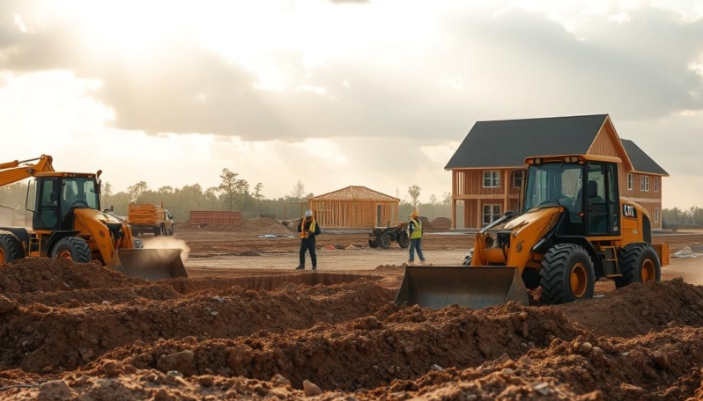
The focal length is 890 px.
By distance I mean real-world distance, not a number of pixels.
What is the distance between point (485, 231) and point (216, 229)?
164 ft

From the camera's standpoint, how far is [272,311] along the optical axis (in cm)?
1212

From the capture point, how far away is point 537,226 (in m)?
13.8

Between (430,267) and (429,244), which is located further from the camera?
(429,244)

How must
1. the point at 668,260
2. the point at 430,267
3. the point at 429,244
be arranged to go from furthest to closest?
the point at 429,244 > the point at 668,260 > the point at 430,267

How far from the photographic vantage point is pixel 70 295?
13679mm

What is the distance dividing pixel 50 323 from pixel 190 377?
390 cm

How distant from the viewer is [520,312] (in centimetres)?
1019

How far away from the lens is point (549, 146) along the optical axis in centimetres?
5095

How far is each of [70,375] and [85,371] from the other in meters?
0.32

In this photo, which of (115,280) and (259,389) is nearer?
(259,389)

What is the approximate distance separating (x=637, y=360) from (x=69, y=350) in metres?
5.91

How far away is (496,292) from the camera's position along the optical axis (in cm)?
1257

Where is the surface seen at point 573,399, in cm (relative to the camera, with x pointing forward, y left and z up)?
(499, -124, -112)

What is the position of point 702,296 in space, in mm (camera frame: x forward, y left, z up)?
(13926, -5486, -1508)

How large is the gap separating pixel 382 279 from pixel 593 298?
6692 millimetres

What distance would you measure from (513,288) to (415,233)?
12.8 meters

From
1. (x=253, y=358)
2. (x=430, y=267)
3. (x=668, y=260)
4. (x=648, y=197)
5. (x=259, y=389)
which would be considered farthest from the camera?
(x=648, y=197)

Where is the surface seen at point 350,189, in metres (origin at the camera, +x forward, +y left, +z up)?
(59.03, 0.09, 0.72)

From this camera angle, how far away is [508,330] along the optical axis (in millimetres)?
9853

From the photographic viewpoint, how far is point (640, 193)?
5889 centimetres

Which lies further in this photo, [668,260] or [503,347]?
[668,260]

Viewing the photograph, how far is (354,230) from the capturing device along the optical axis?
56286 millimetres
